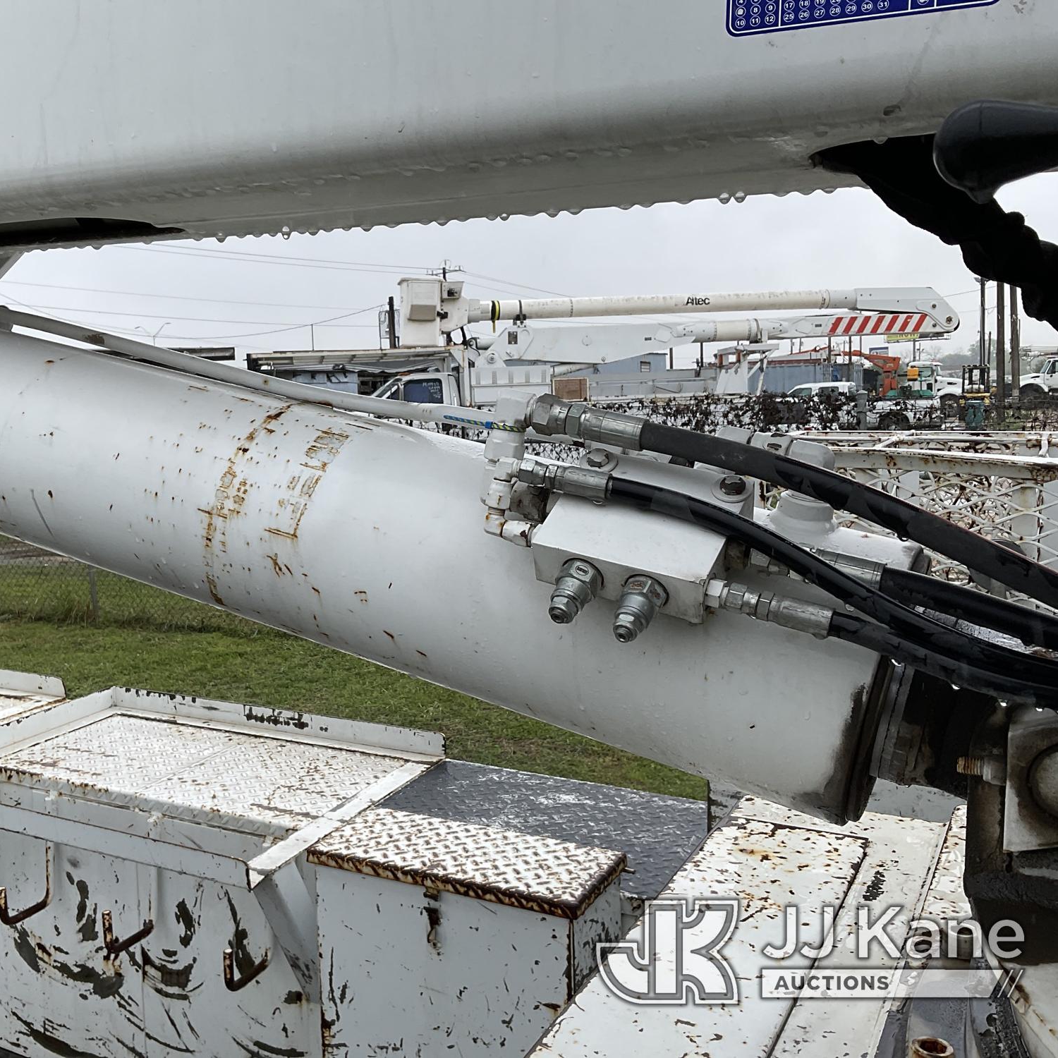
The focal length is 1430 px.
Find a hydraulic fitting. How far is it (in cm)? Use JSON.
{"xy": [770, 606], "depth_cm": 107.4}
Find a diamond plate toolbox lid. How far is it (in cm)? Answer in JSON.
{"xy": [165, 777], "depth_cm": 163.0}
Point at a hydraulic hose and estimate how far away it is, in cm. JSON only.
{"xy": [882, 608], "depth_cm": 105.8}
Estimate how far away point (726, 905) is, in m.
1.242
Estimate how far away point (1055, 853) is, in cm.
107.2
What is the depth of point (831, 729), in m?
1.094
